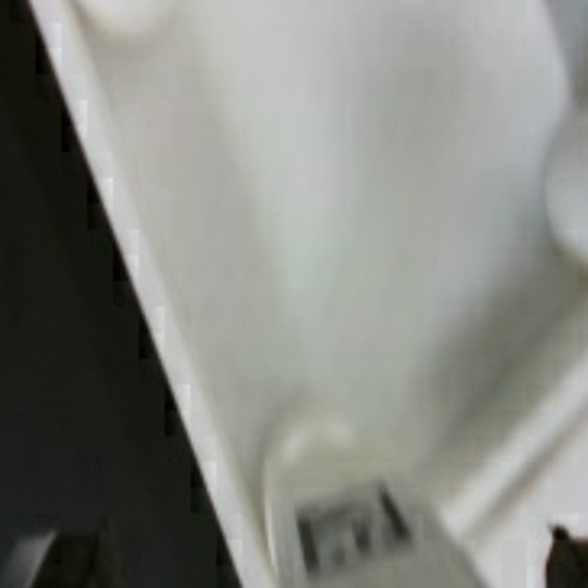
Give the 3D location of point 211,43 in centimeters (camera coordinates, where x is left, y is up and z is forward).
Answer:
(2.7, 4.5, 16.5)

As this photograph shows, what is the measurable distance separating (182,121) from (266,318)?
4.5 cm

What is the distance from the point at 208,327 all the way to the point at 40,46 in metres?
0.07

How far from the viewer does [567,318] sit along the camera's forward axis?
0.18 metres

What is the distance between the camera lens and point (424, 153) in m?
0.17

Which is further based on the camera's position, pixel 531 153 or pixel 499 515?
pixel 531 153

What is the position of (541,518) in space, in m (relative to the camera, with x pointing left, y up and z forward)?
(-0.075, -0.039, 0.155)

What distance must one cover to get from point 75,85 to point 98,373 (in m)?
0.06

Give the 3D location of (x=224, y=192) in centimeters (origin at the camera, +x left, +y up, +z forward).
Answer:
(2.3, 1.9, 16.8)

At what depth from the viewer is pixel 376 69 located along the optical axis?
0.565ft

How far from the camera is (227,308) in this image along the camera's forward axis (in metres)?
0.17

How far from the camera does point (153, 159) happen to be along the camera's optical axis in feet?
0.54

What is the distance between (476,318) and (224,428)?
0.09 metres

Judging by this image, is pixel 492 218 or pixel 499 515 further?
pixel 492 218

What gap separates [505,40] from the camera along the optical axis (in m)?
0.18

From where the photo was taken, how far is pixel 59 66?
13.6 centimetres

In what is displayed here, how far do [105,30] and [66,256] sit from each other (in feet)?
0.14

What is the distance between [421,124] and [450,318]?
3.9cm

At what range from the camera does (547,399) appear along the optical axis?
170 mm

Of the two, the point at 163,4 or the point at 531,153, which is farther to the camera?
the point at 531,153

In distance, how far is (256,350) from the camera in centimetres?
17.1
